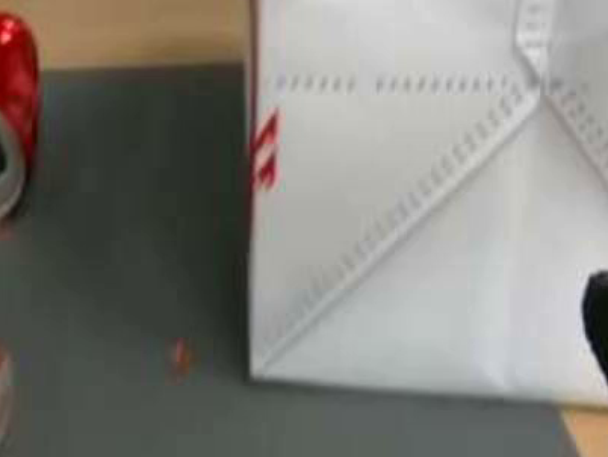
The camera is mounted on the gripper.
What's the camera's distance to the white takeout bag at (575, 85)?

approx. 25.9 centimeters

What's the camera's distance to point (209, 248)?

approx. 37.3 centimeters

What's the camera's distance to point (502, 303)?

approx. 28.6 centimeters

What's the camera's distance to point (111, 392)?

approx. 29.2 centimeters

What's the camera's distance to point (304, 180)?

approx. 26.6 centimeters

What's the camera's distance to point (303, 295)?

approx. 28.4 centimeters

